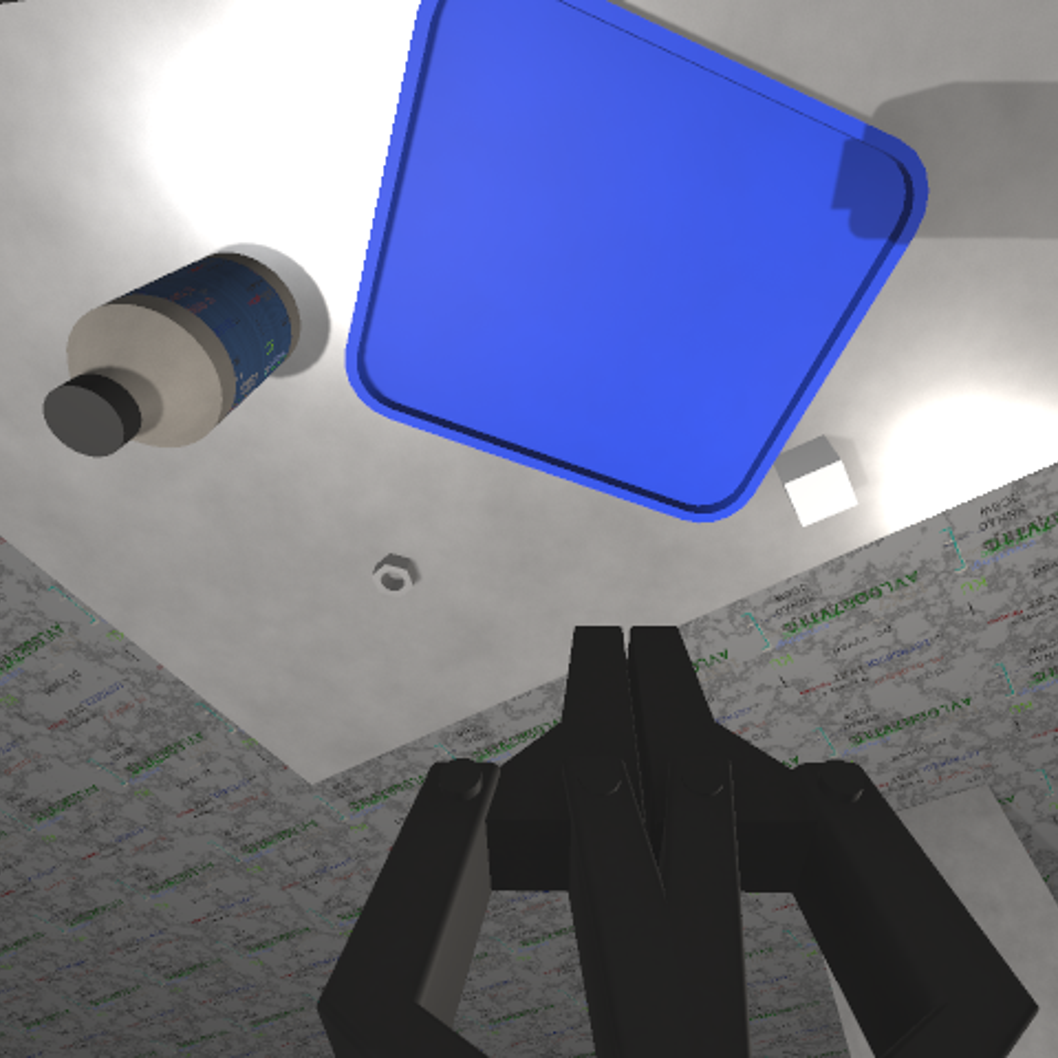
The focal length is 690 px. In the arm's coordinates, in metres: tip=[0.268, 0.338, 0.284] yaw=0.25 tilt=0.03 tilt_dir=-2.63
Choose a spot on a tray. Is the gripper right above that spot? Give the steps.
Tray: pixel (618, 250)
Where the gripper would land: (592, 246)
Offset right in the image ≈ 0.013 m
Offset up in the image ≈ -0.001 m
Image right, in the arm's axes = (cos(yaw), sin(yaw)) = (cos(0.25), sin(0.25)) = (0.969, 0.247)
Image up, in the arm's axes = (-sin(yaw), cos(yaw)) = (-0.247, 0.969)
Move = offset right * image right + offset up * image up = 0.013 * (0.969, 0.247) + (-0.001) * (-0.247, 0.969) = (0.013, 0.002) m
Target = tip + move = (0.268, 0.338) + (0.013, 0.002) = (0.281, 0.340) m
Length of the move = sqrt(0.013^2 + 0.002^2) = 0.013 m
Lined up (within 0.02 m)? 0.013 < 0.02, so yes
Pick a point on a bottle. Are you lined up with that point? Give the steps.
Bottle: pixel (173, 355)
Where the gripper would land: (592, 246)
Offset right in the image ≈ -0.176 m
Offset up in the image ≈ -0.023 m
Image right, in the arm's axes = (cos(yaw), sin(yaw)) = (cos(0.25), sin(0.25)) = (0.969, 0.247)
Image up, in the arm's axes = (-sin(yaw), cos(yaw)) = (-0.247, 0.969)
Move = offset right * image right + offset up * image up = -0.176 * (0.969, 0.247) + (-0.023) * (-0.247, 0.969) = (-0.165, -0.066) m
Target = tip + move = (0.268, 0.338) + (-0.165, -0.066) = (0.103, 0.272) m
Length of the move = sqrt((-0.165)^2 + (-0.066)^2) = 0.178 m
Lined up (within 0.02 m)? 0.178 >= 0.02, so no
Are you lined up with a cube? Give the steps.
Cube: pixel (814, 481)
Where the gripper would land: (592, 246)
Offset right in the image ≈ 0.132 m
Offset up in the image ≈ -0.122 m
Image right, in the arm's axes = (cos(yaw), sin(yaw)) = (cos(0.25), sin(0.25)) = (0.969, 0.247)
Image up, in the arm's axes = (-sin(yaw), cos(yaw)) = (-0.247, 0.969)
Move = offset right * image right + offset up * image up = 0.132 * (0.969, 0.247) + (-0.122) * (-0.247, 0.969) = (0.158, -0.086) m
Target = tip + move = (0.268, 0.338) + (0.158, -0.086) = (0.426, 0.252) m
Length of the move = sqrt(0.158^2 + (-0.086)^2) = 0.180 m
Lined up (within 0.02 m)? 0.180 >= 0.02, so no
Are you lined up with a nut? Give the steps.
Nut: pixel (391, 583)
Where the gripper would land: (592, 246)
Offset right in the image ≈ -0.135 m
Offset up in the image ≈ -0.223 m
Image right, in the arm's axes = (cos(yaw), sin(yaw)) = (cos(0.25), sin(0.25)) = (0.969, 0.247)
Image up, in the arm's axes = (-sin(yaw), cos(yaw)) = (-0.247, 0.969)
Move = offset right * image right + offset up * image up = -0.135 * (0.969, 0.247) + (-0.223) * (-0.247, 0.969) = (-0.076, -0.249) m
Target = tip + move = (0.268, 0.338) + (-0.076, -0.249) = (0.192, 0.089) m
Length of the move = sqrt((-0.076)^2 + (-0.249)^2) = 0.260 m
Lined up (within 0.02 m)? 0.260 >= 0.02, so no
